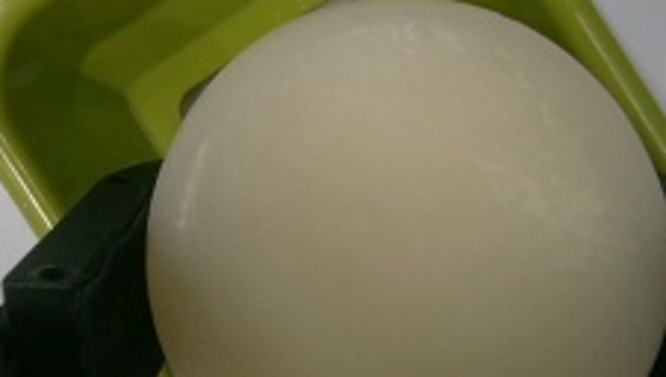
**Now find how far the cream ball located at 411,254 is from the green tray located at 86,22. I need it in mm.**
Somewhere around 72 mm.

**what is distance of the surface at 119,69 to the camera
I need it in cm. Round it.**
That's 12 cm.

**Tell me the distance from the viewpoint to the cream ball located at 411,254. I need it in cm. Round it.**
Somewhere near 7 cm.

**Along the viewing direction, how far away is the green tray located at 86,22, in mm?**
I'd estimate 108 mm.

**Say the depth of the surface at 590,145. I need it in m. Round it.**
That's 0.07 m.

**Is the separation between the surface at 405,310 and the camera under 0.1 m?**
Yes.

